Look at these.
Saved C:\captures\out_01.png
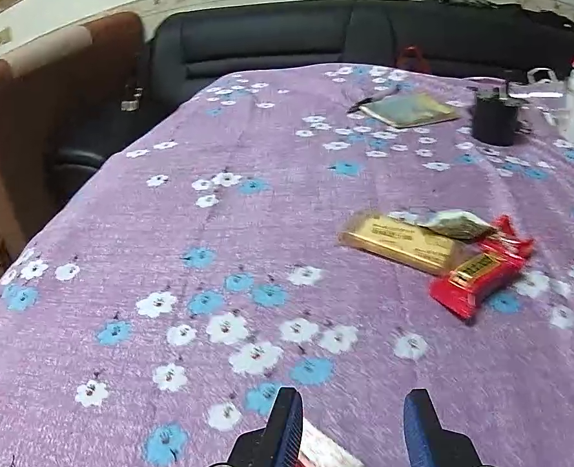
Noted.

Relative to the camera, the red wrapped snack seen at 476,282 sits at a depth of 21 centimeters.
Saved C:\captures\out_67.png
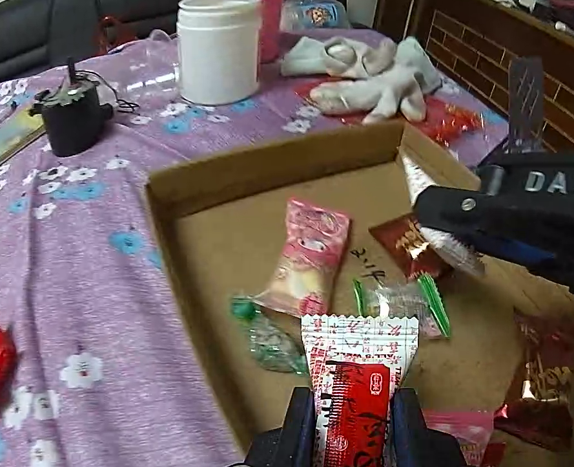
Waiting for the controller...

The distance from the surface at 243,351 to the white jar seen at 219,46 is 29 centimeters.
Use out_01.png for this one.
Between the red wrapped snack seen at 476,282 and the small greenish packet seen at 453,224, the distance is 6 centimeters.
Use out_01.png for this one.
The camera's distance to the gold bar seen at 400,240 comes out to 26 centimeters.
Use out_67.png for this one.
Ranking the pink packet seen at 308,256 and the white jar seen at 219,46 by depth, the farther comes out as the white jar.
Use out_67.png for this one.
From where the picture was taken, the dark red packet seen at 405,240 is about 22 centimeters away.
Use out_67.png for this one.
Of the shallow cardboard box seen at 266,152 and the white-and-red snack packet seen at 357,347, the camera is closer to the white-and-red snack packet.
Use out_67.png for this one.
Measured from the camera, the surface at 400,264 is 23 centimeters away.
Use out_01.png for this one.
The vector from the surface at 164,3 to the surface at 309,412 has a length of 194 centimeters.
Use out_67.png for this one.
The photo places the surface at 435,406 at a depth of 17 centimeters.
